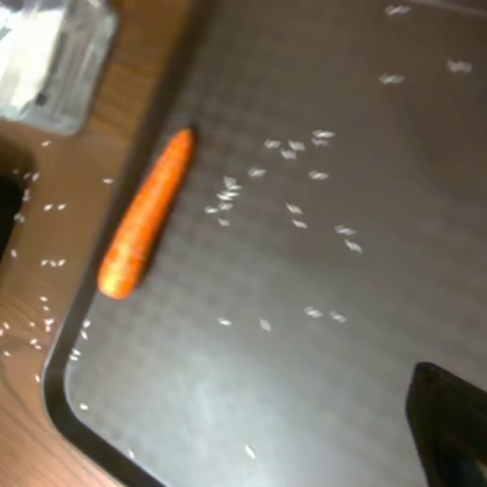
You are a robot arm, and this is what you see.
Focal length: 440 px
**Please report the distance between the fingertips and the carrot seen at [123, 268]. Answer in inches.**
9.2

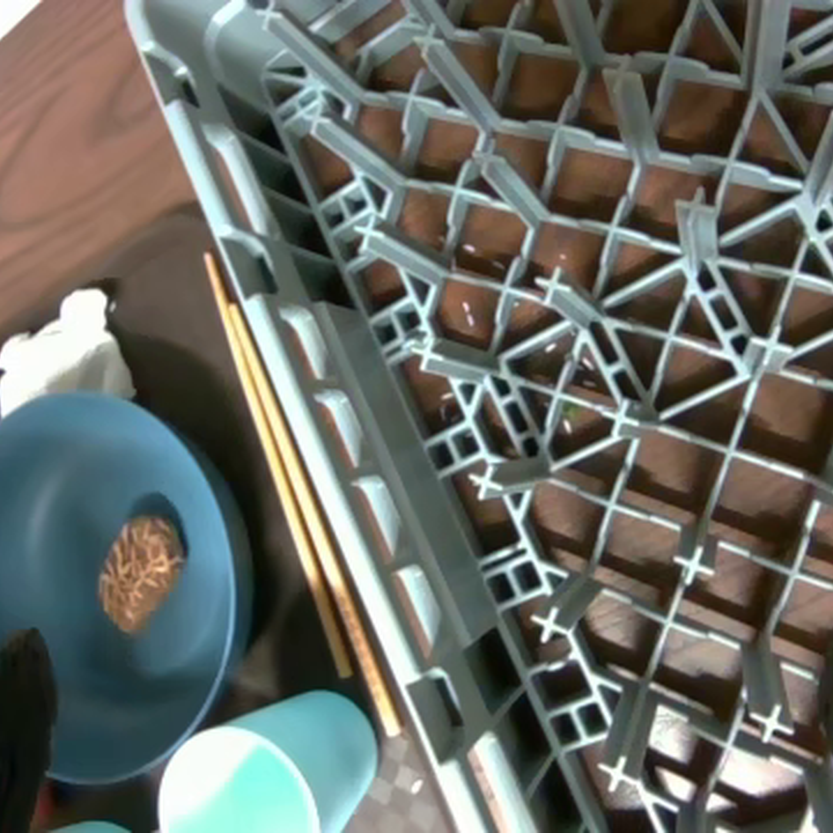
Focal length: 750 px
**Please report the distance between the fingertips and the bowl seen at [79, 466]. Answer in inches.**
15.8

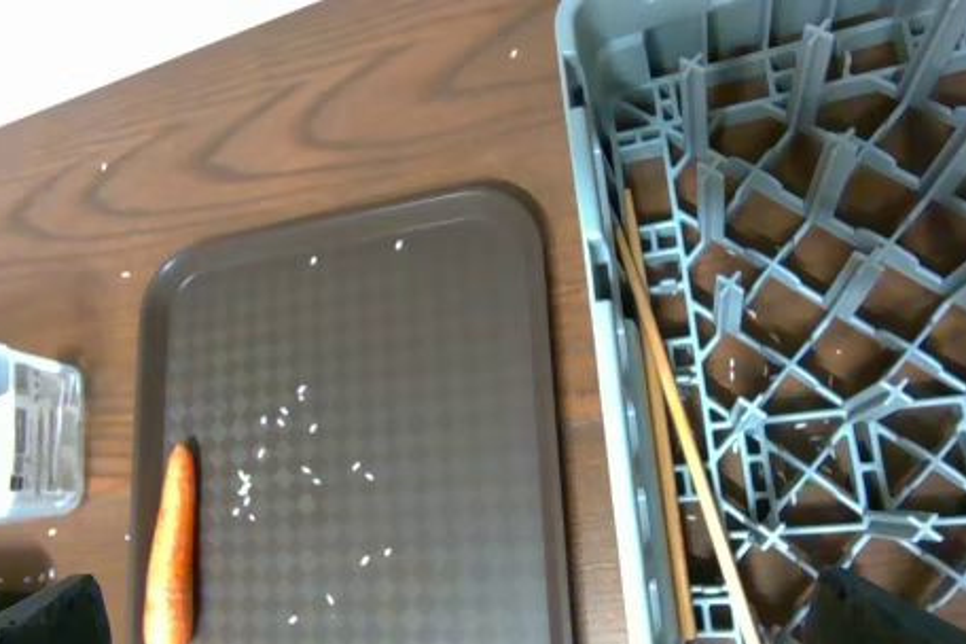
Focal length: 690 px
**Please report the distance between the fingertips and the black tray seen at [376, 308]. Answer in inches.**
14.4

